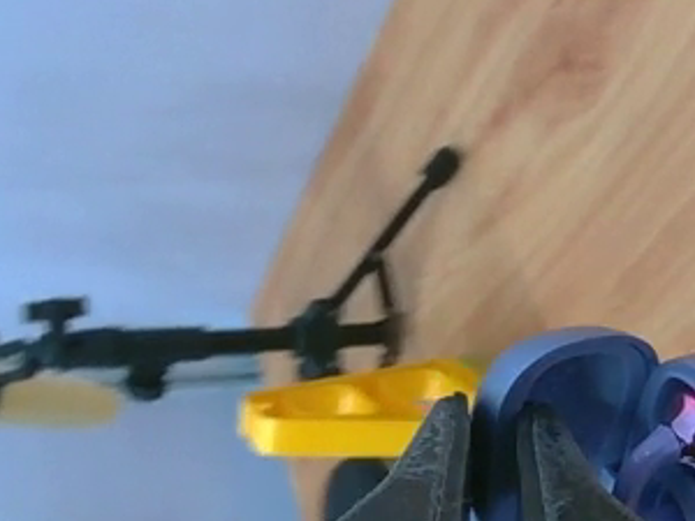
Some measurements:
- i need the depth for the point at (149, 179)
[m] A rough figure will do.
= 0.68
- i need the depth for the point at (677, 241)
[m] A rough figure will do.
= 0.38
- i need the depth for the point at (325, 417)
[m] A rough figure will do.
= 0.42
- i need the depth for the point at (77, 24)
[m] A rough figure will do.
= 0.57
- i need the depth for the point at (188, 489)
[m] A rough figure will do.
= 0.79
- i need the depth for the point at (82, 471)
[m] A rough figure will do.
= 0.77
